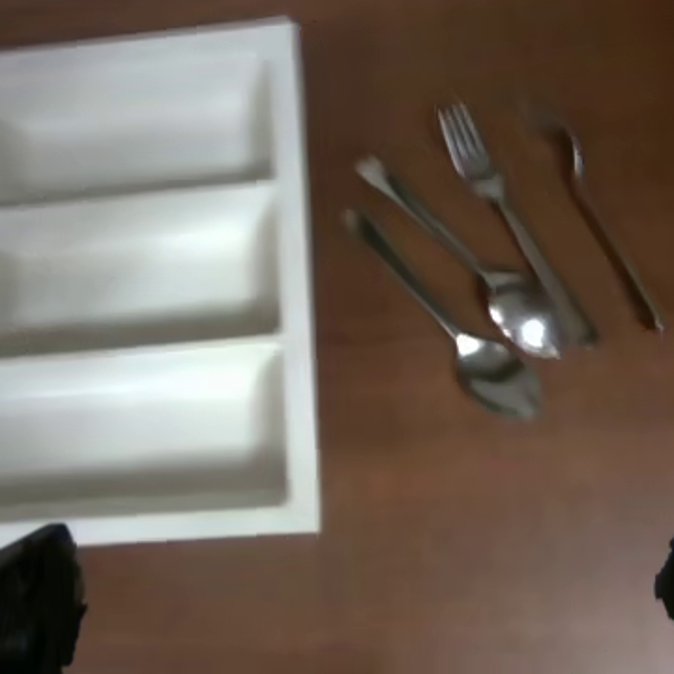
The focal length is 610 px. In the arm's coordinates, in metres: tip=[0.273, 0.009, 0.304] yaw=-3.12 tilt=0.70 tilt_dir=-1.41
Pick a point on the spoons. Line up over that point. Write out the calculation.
Spoons: pixel (493, 367)
Going straight down, the gripper lands at: (430, 512)
Error right in the image ≈ 0.043 m
Error up in the image ≈ 0.094 m
Image right, in the arm's axes = (cos(yaw), sin(yaw)) = (cos(-3.12), sin(-3.12)) = (-1.000, -0.022)
Image up, in the arm's axes = (-sin(yaw), cos(yaw)) = (0.022, -1.000)
Move = error right × image right + error up × image up = 0.043 × (-1.000, -0.022) + 0.094 × (0.022, -1.000) = (-0.041, -0.095) m
New position = tip + move = (0.273, 0.009) + (-0.041, -0.095) = (0.232, -0.086) m
Distance to move = √((-0.041)² + (-0.095)²) = 0.103 m
Lined up already (within 0.02 m)? 0.103 ≥ 0.02, so no
